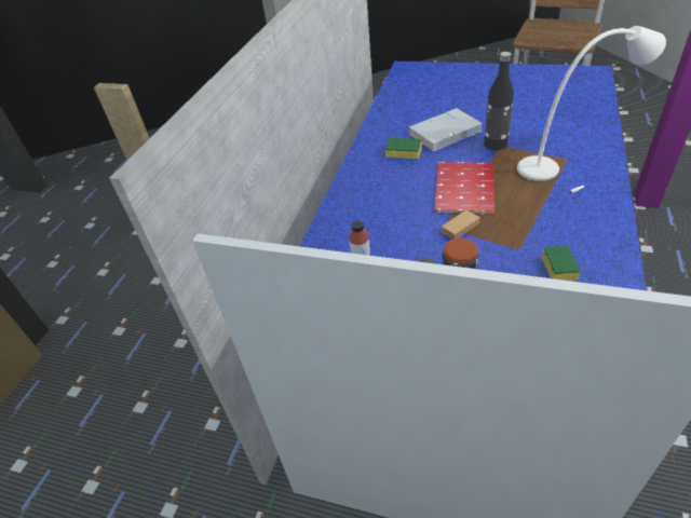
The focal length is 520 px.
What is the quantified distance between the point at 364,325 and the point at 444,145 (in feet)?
3.132

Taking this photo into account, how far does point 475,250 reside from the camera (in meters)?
1.176

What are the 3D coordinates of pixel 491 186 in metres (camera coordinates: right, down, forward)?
(0.433, -0.215, 1.537)

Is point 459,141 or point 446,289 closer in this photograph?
point 446,289

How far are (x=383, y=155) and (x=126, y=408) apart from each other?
1368 mm

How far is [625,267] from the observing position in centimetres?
127.0

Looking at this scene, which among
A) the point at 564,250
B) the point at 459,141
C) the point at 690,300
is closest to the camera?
the point at 690,300

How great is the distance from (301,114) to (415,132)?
404 millimetres

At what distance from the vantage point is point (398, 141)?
1.727m

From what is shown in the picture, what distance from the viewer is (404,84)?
2099 mm

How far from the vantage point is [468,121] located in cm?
178.3

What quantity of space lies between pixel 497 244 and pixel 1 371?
1955 millimetres

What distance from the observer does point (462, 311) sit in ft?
2.871

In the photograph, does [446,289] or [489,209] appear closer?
[446,289]

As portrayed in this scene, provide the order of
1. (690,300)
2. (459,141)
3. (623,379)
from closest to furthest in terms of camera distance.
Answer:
(690,300), (623,379), (459,141)

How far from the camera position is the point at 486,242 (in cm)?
138.3

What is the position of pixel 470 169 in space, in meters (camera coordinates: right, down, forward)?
(0.386, -0.275, 1.607)

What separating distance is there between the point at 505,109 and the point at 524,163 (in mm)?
175

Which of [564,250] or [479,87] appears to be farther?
[479,87]

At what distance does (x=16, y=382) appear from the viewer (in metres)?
2.136

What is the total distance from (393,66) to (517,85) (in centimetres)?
53.9

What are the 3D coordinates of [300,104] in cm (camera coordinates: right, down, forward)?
(-13.9, -48.1, 161.3)

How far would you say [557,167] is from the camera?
1.561 meters
